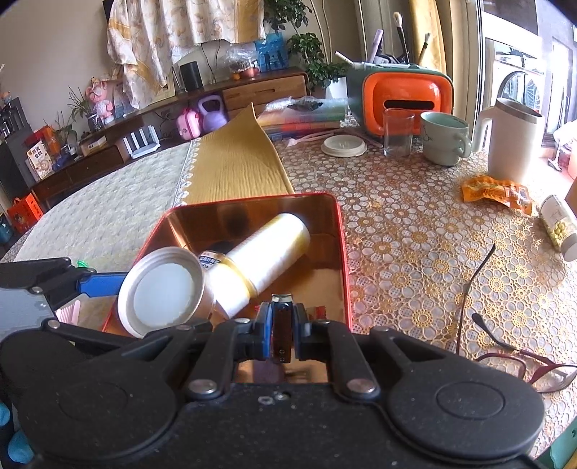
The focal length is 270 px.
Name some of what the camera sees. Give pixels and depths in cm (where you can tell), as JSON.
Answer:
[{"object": "glass", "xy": [397, 132]}, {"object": "white jug", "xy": [512, 141]}, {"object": "orange holder", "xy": [404, 97], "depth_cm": 38.0}, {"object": "mug", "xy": [445, 143], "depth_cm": 33.9}, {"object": "snack packet", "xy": [498, 193], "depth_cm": 27.7}]

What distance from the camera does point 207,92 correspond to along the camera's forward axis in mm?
1427

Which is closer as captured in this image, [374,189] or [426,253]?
[426,253]

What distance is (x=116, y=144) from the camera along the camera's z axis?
1530 mm

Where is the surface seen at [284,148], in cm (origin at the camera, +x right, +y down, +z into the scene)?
(0.1, -18.6, 49.1)

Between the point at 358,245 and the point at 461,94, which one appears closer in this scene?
the point at 358,245

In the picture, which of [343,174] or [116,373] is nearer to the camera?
[116,373]

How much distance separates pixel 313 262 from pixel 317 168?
20.7cm

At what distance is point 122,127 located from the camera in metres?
1.55

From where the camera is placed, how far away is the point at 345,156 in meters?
0.43

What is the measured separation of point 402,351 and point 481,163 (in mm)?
469

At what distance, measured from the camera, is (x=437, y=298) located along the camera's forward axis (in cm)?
21.4

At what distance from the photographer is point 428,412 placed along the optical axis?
43 mm

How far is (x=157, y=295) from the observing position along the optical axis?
174 millimetres

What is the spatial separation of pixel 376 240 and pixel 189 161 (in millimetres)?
425

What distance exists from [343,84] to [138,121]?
1419 millimetres

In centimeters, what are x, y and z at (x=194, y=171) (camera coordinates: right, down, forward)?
(-17.1, -14.3, 48.1)

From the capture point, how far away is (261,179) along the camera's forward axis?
41.1 cm
